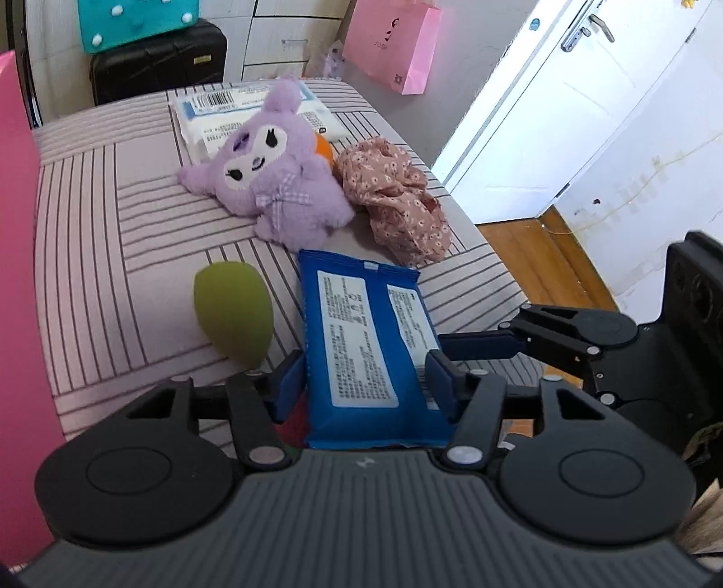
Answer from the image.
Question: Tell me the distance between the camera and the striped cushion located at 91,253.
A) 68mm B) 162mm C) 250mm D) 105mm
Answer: B)

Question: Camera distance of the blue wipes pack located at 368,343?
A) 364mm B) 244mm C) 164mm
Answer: C)

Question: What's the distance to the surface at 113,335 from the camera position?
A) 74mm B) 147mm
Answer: B)

